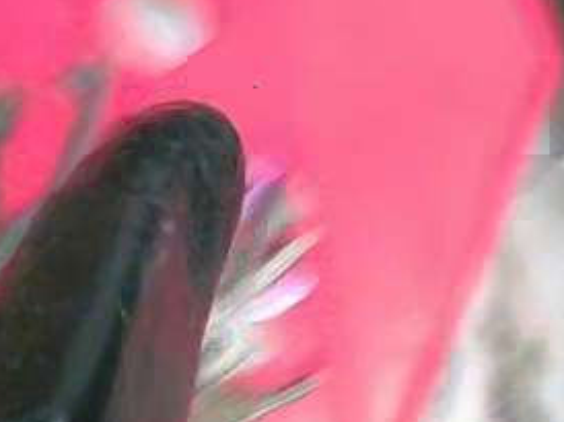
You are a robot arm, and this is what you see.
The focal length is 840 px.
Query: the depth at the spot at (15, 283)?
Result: approx. 2.6 inches
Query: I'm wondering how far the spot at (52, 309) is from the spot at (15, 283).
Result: approx. 0.2 inches
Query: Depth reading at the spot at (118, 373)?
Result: approx. 2.5 inches
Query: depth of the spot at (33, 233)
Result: approx. 2.8 inches
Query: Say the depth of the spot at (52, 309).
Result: approx. 2.5 inches
